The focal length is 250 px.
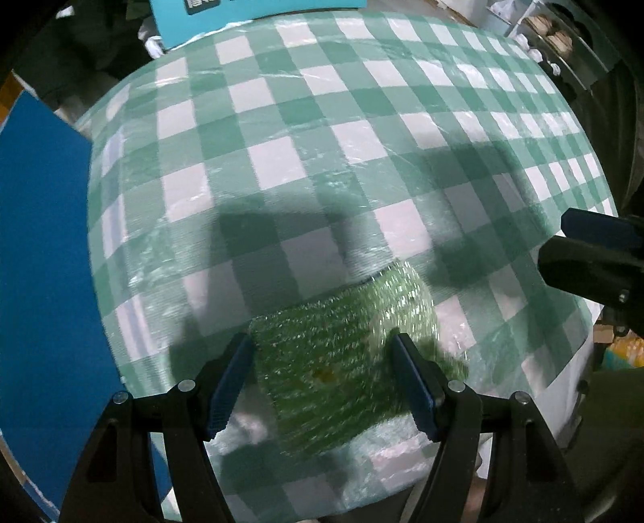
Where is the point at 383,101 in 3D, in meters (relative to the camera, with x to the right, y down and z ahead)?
(0.050, -0.137, 0.160)

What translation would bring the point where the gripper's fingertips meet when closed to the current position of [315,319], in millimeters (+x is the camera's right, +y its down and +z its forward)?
(-2, -9, 1)

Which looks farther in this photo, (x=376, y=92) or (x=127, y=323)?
(x=376, y=92)

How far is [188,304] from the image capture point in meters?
0.123

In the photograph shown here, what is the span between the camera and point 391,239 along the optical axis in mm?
147

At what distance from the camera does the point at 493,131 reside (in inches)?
6.59

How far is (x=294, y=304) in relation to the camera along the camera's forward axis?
13.5 cm

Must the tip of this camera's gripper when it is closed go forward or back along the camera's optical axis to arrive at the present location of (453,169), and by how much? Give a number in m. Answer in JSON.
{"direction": "forward", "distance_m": 0.028}

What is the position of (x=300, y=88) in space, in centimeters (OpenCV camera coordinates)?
(-1.6, -14.2, 15.3)

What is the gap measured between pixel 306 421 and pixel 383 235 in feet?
0.385

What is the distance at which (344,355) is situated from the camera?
12.5cm

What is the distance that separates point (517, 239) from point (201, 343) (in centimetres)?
23.7

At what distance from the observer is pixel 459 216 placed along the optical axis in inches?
6.03

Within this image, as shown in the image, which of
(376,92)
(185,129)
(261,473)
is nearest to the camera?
(261,473)

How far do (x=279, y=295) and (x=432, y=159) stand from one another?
14.7 cm

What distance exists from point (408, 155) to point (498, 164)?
0.319 ft

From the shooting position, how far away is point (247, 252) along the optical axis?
13.5 centimetres

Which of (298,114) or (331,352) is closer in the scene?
(331,352)

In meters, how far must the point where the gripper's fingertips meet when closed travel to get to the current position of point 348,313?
0.020

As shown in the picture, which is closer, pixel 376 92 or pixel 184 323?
pixel 184 323

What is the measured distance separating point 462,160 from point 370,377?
176mm

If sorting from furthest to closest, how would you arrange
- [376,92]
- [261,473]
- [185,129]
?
1. [376,92]
2. [185,129]
3. [261,473]

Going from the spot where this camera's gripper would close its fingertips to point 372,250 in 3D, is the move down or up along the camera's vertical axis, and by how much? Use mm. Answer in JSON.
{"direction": "up", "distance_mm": 47}

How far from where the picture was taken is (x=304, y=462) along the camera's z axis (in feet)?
0.374

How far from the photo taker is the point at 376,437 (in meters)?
0.119

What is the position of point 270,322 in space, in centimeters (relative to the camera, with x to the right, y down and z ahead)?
(-2.7, 2.8, 13.0)

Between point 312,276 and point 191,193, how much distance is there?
91mm
